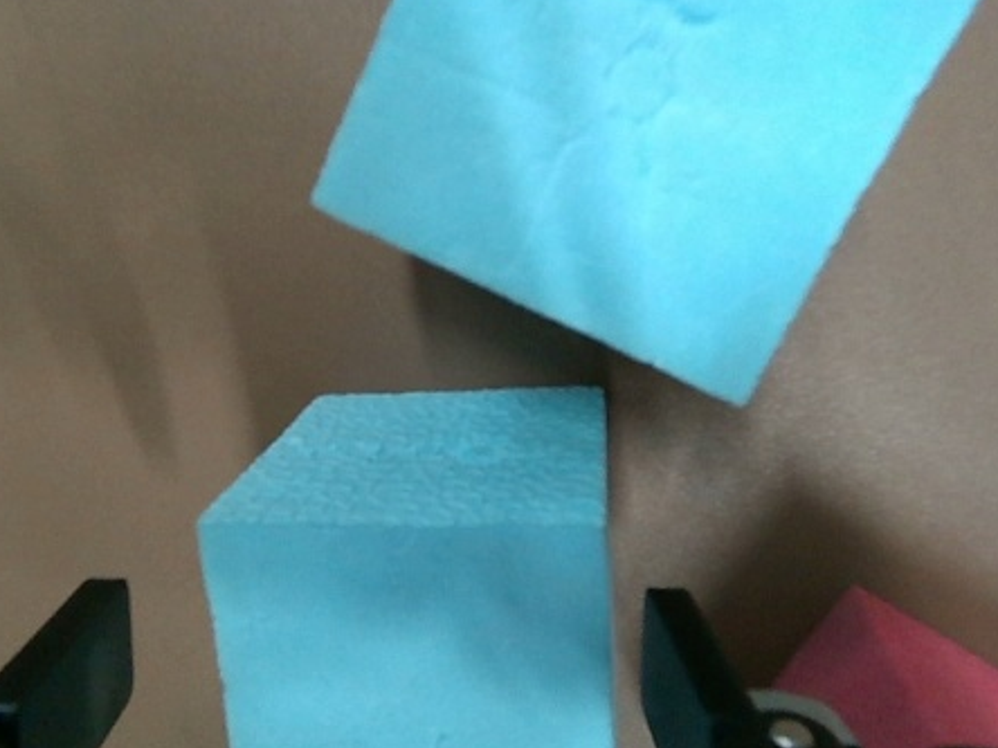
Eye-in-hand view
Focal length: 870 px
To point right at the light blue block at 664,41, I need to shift 3.6 cm right and 9.8 cm up.
